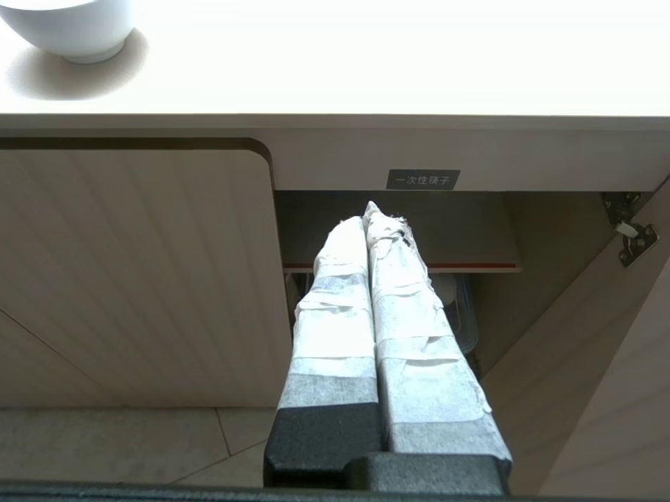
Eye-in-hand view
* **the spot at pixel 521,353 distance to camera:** 0.80 m
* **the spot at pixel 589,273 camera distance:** 0.60 m
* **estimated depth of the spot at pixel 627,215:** 0.51 m
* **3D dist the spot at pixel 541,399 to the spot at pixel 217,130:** 0.68 m
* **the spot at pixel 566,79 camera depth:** 0.39 m
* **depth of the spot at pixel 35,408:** 1.10 m
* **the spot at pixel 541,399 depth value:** 0.75 m
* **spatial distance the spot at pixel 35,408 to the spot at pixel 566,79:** 1.31 m
